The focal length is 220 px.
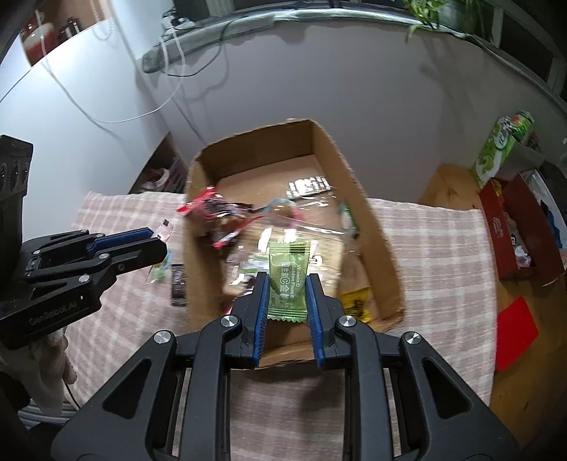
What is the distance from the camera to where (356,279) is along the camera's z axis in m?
0.21

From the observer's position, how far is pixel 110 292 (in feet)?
0.80

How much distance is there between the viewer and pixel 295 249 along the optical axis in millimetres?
130

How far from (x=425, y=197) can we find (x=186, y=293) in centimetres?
84.0

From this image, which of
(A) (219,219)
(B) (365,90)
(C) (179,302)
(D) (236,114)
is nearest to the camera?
(A) (219,219)

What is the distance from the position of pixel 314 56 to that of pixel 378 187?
0.52 meters

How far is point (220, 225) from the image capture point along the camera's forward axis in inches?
7.75

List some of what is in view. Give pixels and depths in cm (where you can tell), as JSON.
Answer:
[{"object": "green plum candy sachet", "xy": [288, 283], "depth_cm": 12.4}, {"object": "clear crinkly bag", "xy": [325, 251]}]

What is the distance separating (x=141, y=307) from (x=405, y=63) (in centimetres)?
69.6

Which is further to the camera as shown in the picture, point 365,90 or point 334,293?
point 365,90

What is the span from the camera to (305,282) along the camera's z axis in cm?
12.3

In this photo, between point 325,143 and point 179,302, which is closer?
point 179,302

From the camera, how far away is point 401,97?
1.436 ft

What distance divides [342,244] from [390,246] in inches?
1.84

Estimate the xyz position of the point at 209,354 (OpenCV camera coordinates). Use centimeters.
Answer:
(-2.5, 4.3, 6.1)

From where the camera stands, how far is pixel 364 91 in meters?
0.46

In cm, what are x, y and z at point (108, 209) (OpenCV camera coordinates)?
(-35.0, -2.9, 33.1)

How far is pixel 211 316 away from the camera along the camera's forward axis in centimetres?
18.3
